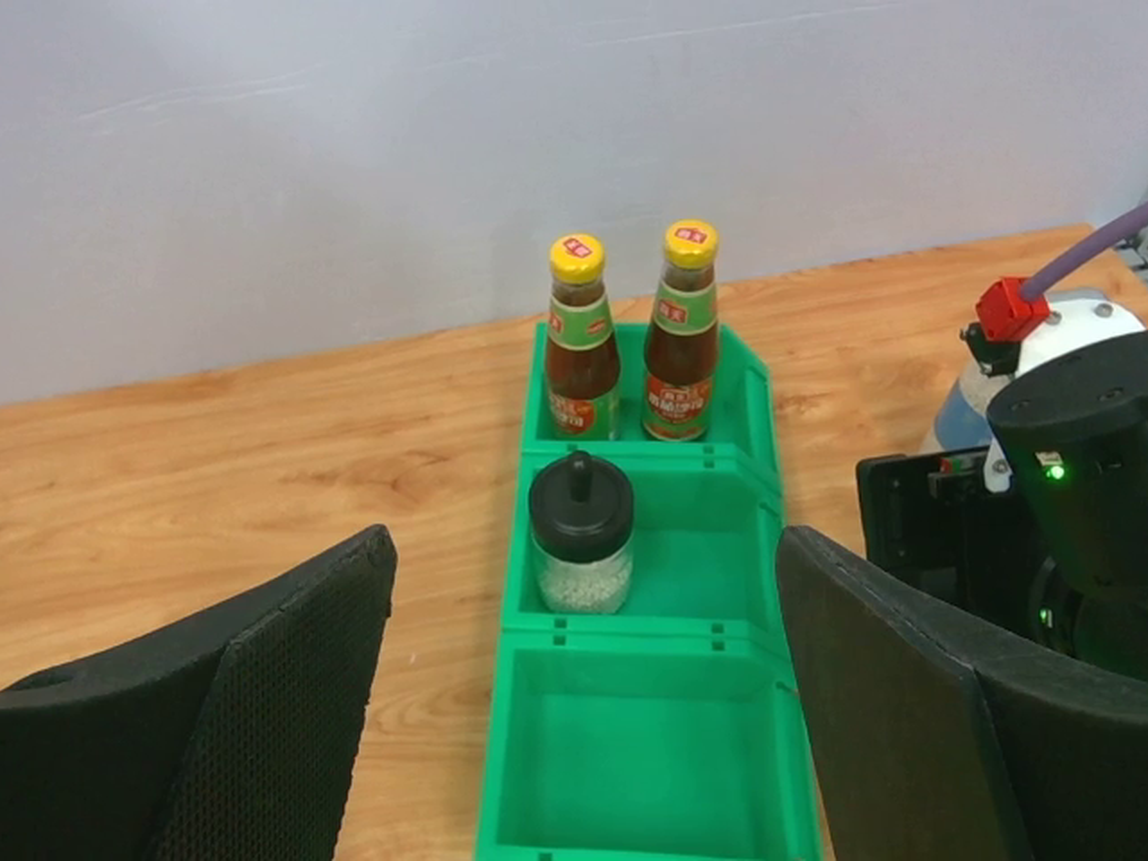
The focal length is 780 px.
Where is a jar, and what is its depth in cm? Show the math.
Location: (580, 488)
Edges: (533, 532), (632, 532)
Size in pixels = 632 - 533 = 99 px
Actual size: about 5.7 cm
Depth = focal length * actual size / size in pixels = 780 * 5.7 / 99 = 44.9 cm
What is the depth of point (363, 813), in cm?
45.8
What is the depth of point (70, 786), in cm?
5.4
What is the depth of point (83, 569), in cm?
55.7
